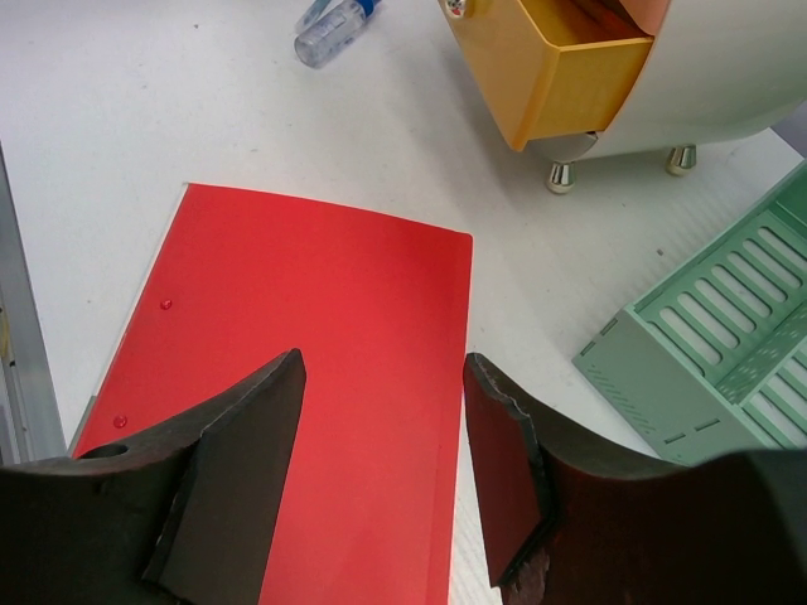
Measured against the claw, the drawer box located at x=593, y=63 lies right.
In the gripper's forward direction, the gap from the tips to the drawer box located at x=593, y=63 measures 217 millimetres.
